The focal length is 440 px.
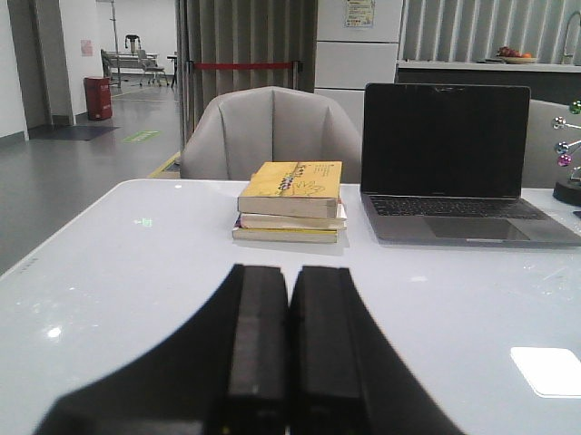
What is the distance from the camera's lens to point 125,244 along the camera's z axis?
627 millimetres

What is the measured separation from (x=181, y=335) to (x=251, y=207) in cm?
56.0

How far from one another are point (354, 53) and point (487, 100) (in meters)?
2.44

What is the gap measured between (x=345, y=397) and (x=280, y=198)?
56.4cm

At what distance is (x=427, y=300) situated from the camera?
50.5 centimetres

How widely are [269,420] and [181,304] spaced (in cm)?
44.2

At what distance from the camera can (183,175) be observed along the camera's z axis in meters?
1.06

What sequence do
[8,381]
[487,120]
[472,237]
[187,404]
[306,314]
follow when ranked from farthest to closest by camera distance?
[487,120], [472,237], [8,381], [306,314], [187,404]

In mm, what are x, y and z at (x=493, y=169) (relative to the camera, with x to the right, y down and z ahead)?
(373, -52, 827)

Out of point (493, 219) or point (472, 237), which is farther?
point (493, 219)

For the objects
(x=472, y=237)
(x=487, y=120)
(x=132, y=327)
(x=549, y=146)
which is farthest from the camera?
(x=549, y=146)

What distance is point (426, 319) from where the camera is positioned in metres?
0.47

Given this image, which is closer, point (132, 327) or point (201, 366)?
point (201, 366)

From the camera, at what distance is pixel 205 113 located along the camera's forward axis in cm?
115.9

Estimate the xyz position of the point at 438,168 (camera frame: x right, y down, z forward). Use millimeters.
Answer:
(272, -54, 827)

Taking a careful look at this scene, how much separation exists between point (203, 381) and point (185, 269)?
1.668 feet

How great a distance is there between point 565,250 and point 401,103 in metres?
0.35

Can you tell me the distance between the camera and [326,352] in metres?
0.08

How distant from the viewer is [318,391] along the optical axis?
7.0cm

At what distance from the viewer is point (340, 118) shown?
3.824 ft

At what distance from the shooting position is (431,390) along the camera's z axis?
372mm

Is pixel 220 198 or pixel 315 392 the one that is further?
pixel 220 198

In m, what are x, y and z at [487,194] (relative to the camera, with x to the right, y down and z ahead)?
(0.364, -0.005, 0.834)
